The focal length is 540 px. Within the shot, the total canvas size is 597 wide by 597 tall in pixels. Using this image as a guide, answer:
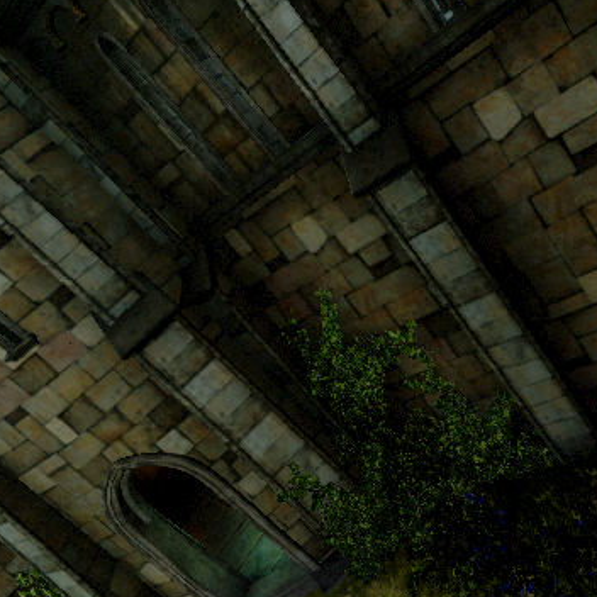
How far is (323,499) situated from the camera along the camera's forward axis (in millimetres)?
8546

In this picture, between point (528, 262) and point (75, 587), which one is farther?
point (75, 587)

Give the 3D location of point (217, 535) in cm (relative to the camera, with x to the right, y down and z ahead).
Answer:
(-184, 570, 1339)

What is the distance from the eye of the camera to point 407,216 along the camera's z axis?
6.55 metres

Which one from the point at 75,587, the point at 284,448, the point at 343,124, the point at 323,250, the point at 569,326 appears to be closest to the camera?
the point at 343,124

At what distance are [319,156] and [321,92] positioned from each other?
1042 mm

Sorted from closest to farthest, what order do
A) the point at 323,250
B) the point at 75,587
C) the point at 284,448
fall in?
the point at 323,250 < the point at 284,448 < the point at 75,587

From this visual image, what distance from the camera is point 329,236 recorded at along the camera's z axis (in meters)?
7.79

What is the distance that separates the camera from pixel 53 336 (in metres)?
8.38

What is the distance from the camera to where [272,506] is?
925cm

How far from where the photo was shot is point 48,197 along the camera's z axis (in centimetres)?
802

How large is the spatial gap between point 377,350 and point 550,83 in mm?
4424

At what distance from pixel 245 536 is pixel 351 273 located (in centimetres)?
757

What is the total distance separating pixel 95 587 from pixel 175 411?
11.5 ft

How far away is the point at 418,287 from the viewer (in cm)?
765

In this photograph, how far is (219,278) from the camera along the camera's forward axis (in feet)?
28.3

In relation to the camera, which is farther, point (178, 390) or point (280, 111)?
point (178, 390)

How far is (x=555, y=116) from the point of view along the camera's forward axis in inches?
228

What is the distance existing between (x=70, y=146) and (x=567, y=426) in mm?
8004

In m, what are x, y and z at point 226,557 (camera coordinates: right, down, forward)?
(-1.52, 5.79, 12.42)

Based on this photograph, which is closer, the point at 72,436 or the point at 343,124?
the point at 343,124

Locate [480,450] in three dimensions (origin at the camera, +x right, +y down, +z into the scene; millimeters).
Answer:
(2933, 2425, 8305)

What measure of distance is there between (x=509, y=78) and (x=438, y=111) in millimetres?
870
